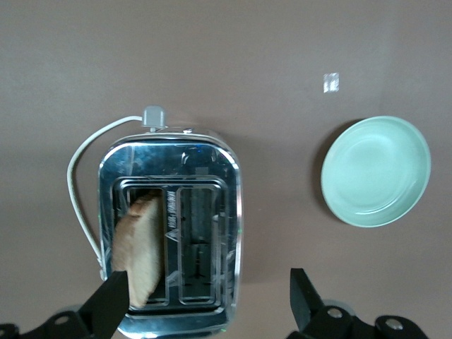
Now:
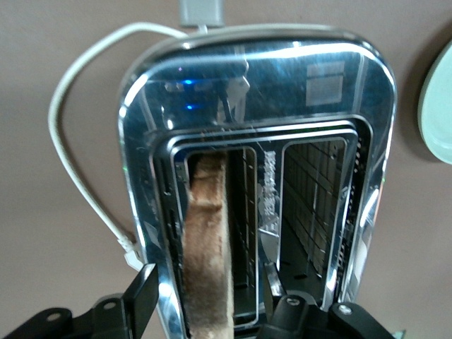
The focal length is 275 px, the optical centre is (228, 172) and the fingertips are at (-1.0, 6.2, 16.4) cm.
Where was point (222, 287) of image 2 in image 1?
[130, 252]
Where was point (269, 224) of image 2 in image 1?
[171, 233]
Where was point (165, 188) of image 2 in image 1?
[118, 206]
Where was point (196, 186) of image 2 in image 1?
[133, 206]
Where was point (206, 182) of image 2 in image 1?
[138, 205]
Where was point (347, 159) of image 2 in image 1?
[214, 199]
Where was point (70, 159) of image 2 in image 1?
[75, 195]
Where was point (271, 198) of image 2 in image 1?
[172, 216]
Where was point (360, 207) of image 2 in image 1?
[225, 228]
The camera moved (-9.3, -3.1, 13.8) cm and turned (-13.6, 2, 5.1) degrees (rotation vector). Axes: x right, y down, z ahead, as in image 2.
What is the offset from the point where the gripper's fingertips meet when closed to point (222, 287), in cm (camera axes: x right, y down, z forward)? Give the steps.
Same point in image 1: (130, 252)
Lens distortion: small
Without the rotation = (130, 252) rotated by (13.6, -2, -5.1) degrees = (128, 194)
Shift in x = 128 − 222 = -94 px
Pixels from centre = 128 − 228 = -100 px
Depth = (focal length × move right − pixels from centre × move ahead) / shift = (275 × (-9.3) − (-100) × 13.8) / (-94) = (-2557.5 − (-1380)) / (-94) = -1177.5 / (-94) = 12.5 cm
Right of the camera = (x − centre x) × depth / focal length = (222 − 228) × 12.5 / 275 = -0.3 cm
Down from the camera = (y − centre y) × depth / focal length = (287 − 172) × 12.5 / 275 = 5.2 cm
Offset = (right, down, depth) − fingertips = (-0.3, 5.2, 12.5) − (-1.0, 6.2, 16.4) = (0.7, -1.0, -3.9) cm
Between the fingers? maybe
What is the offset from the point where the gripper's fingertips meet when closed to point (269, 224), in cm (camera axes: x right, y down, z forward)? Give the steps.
Same point in image 1: (171, 233)
Lens distortion: small
Without the rotation = (171, 233) rotated by (13.6, -2, -5.1) degrees = (165, 172)
Shift in x = 165 − 269 = -104 px
Pixels from centre = 165 − 228 = -63 px
Depth = (focal length × move right − pixels from centre × move ahead) / shift = (275 × (-9.3) − (-63) × 13.8) / (-104) = (-2557.5 − (-869.4)) / (-104) = -1688.1 / (-104) = 16.2 cm
Right of the camera = (x − centre x) × depth / focal length = (269 − 228) × 16.2 / 275 = 2.4 cm
Down from the camera = (y − centre y) × depth / focal length = (224 − 172) × 16.2 / 275 = 3.1 cm
Offset = (right, down, depth) − fingertips = (2.4, 3.1, 16.2) − (-1.0, 6.2, 16.4) = (3.4, -3.1, -0.2) cm
Between the fingers? no
